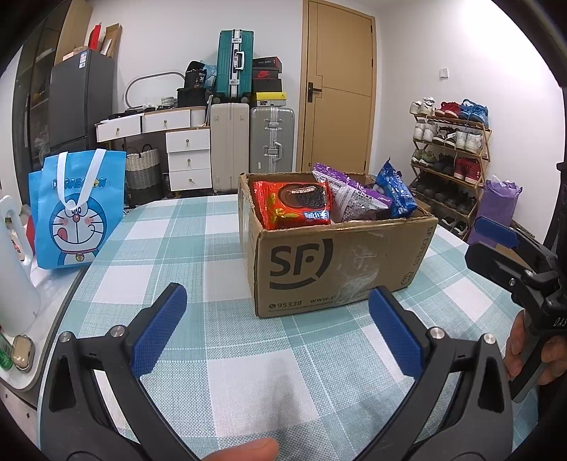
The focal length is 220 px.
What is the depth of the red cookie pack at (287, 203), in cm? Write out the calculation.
True span ≈ 6.7 cm
Opposite edges: (258, 206), (331, 199)
Span in the image = sqrt((331 - 258)^2 + (206 - 199)^2) = 73 px
Depth = focal length * true span / span in the image = 220 * 6.7 / 73 = 20.2 cm
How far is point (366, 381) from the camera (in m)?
0.138
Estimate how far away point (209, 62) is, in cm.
161.0
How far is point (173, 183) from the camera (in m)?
1.628
